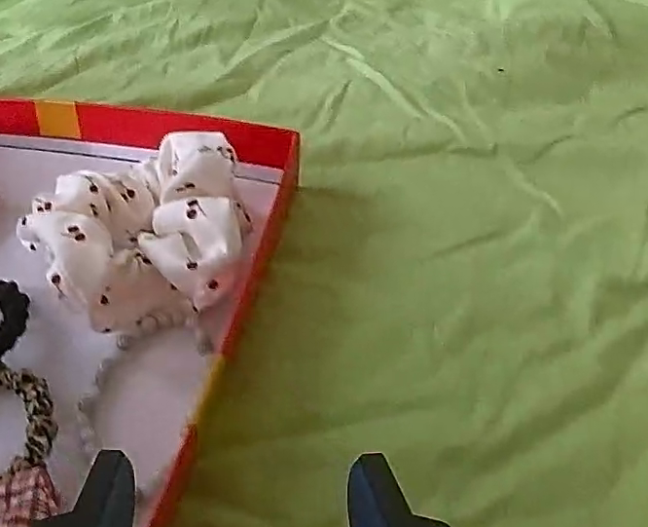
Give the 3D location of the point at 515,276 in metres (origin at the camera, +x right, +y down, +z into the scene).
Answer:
(0.077, 0.004, 0.233)

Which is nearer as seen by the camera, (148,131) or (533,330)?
(533,330)

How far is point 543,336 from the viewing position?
8.43 inches

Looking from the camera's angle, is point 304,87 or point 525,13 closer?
point 304,87

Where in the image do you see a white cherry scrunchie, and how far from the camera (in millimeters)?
(143,225), 220 millimeters

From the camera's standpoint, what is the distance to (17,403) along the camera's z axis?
18.5 cm

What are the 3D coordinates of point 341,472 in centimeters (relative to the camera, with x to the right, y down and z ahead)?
(0.6, 6.6, 18.1)

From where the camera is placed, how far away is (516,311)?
0.728 ft

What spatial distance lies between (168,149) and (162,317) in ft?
0.22

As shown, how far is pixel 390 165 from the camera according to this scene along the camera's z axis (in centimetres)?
27.7

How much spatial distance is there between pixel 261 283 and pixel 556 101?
202 mm

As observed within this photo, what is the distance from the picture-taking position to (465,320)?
0.22 metres

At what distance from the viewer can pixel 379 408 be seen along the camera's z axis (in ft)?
0.64

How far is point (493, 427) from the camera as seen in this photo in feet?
0.63

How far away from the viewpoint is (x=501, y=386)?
7.90 inches

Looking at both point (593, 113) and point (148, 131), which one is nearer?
point (148, 131)

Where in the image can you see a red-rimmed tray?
(250, 264)

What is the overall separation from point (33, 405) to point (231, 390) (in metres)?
0.07

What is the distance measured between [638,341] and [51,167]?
27.4 cm
